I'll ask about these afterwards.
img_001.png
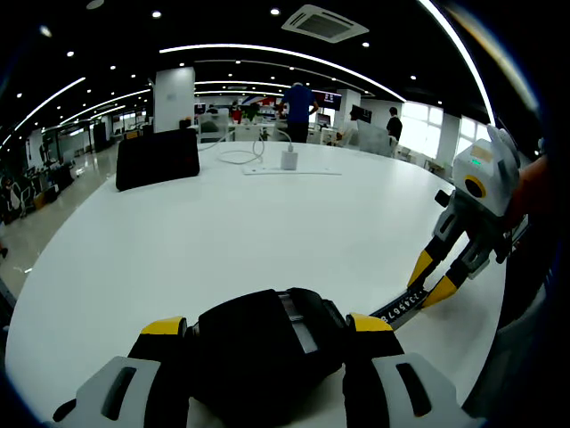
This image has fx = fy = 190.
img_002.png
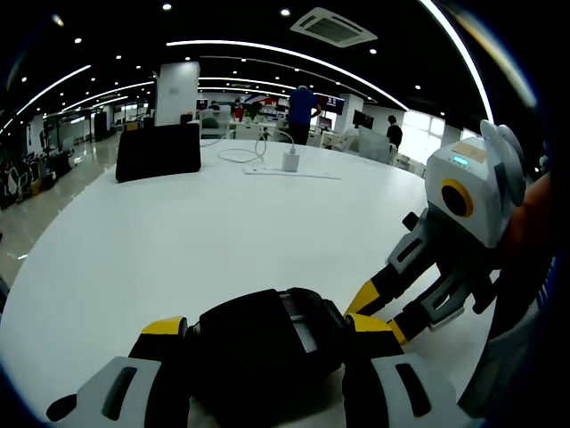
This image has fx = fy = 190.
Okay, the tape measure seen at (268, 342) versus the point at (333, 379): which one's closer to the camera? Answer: The tape measure seen at (268, 342).
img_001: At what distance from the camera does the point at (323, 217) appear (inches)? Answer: Roughly 12.1 inches.
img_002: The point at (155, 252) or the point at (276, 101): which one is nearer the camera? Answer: The point at (155, 252).
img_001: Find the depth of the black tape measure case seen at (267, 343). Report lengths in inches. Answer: Roughly 2.2 inches.
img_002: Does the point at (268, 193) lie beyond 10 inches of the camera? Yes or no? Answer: Yes.
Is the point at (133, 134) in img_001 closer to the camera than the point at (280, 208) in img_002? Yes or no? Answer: No.
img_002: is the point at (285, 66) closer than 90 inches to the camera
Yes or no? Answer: No.
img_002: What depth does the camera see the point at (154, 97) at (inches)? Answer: Roughly 139.5 inches.
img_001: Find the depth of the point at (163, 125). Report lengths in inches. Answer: Roughly 151.6 inches.
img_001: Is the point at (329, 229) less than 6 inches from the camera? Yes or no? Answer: No.
